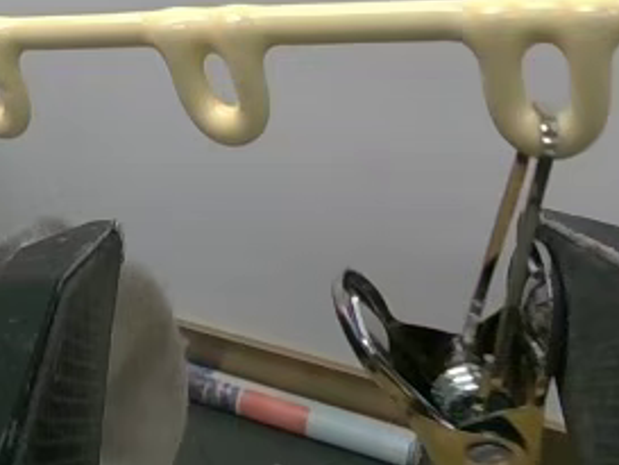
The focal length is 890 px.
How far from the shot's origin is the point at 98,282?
92mm

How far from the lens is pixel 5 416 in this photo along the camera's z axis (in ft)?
0.219

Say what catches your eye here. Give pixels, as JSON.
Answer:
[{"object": "free silver clip", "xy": [484, 416]}]

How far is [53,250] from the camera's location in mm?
91

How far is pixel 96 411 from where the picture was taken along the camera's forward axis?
3.51 inches

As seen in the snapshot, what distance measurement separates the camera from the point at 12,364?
0.234 feet

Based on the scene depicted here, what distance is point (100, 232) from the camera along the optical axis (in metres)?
0.099
